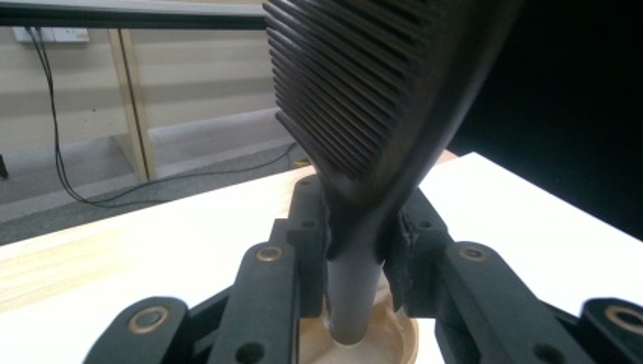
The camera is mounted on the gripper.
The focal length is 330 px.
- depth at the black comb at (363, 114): 6.8 cm
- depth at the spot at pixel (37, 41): 93.7 cm
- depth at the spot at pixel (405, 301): 8.1 cm
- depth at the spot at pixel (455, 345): 6.8 cm
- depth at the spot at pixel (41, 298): 24.0 cm
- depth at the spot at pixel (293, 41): 7.9 cm
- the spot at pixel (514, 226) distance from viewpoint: 39.1 cm
